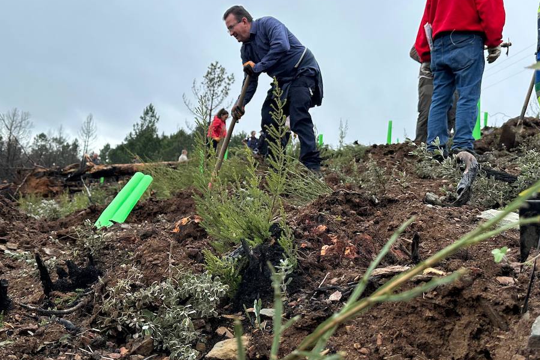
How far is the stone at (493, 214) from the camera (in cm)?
291.8
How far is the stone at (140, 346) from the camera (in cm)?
225.0
